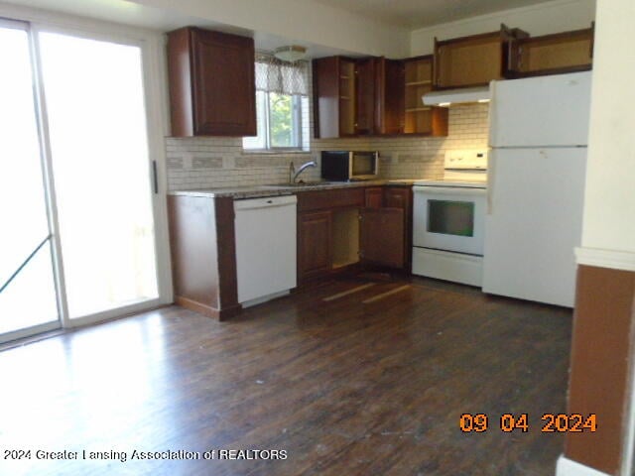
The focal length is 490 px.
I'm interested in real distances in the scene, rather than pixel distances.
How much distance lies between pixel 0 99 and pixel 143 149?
992mm

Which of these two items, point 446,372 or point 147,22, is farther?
point 147,22

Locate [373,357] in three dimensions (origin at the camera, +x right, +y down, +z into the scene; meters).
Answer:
(0.33, 0.71, 2.93)

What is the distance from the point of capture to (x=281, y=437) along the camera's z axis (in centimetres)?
212

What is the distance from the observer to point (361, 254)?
16.5 ft

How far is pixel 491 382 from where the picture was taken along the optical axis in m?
2.60

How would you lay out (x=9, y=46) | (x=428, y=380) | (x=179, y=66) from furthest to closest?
(x=179, y=66) → (x=9, y=46) → (x=428, y=380)

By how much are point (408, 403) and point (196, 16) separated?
283cm

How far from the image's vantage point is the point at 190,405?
94.9 inches

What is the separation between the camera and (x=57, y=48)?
336 centimetres

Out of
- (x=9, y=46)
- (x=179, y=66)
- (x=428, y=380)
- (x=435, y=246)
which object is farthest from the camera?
(x=435, y=246)

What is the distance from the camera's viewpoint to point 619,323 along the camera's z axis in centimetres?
167

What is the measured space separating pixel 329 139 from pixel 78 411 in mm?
3729

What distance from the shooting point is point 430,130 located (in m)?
4.93

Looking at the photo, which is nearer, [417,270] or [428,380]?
[428,380]

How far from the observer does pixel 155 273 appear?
4023mm

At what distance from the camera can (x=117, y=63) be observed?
3.68 m

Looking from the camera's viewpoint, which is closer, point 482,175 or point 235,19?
point 235,19

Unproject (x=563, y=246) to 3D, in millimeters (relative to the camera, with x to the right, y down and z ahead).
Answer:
(1827, 63, 3660)

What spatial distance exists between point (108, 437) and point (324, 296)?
92.6 inches

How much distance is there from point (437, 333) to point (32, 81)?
317 centimetres

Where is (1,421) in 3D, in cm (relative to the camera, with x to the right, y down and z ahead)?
(-147, 86, 229)

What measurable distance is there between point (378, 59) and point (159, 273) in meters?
2.97
